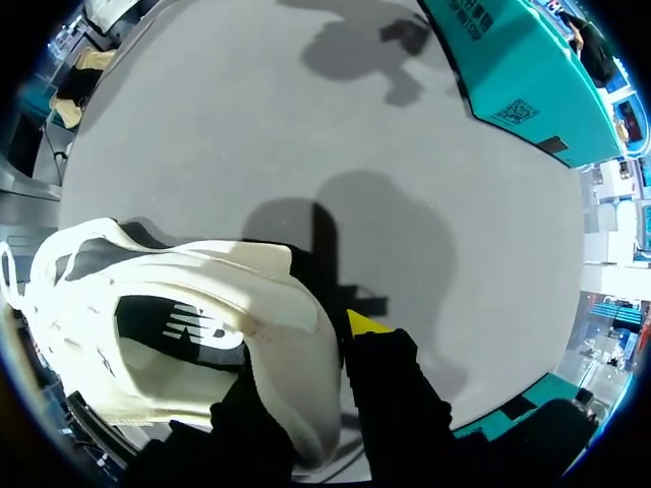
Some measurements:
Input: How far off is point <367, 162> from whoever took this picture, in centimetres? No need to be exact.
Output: 16
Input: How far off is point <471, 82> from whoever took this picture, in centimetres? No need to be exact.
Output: 15
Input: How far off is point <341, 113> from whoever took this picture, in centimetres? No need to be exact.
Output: 16
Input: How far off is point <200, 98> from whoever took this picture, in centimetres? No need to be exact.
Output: 15
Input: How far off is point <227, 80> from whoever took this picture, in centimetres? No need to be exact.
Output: 16
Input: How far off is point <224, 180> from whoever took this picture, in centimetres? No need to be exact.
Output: 16
